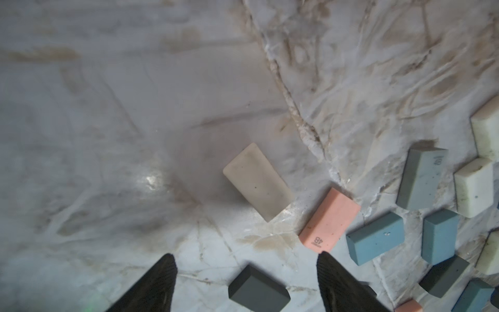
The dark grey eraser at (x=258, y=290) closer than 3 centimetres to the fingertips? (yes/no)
No.
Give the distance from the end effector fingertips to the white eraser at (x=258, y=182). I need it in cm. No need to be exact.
4 centimetres.
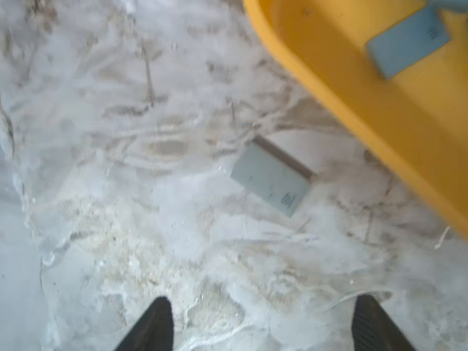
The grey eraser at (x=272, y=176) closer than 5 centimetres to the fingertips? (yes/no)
No.
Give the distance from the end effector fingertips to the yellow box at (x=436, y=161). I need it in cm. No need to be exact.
15 centimetres.
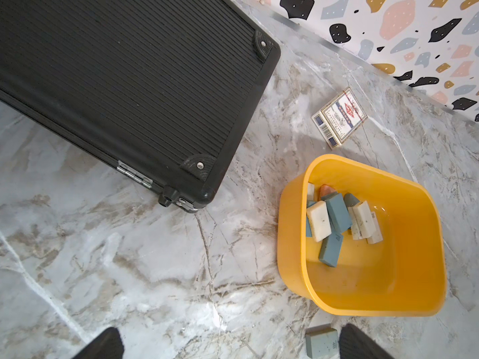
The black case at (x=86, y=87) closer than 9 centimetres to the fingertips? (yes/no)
No.
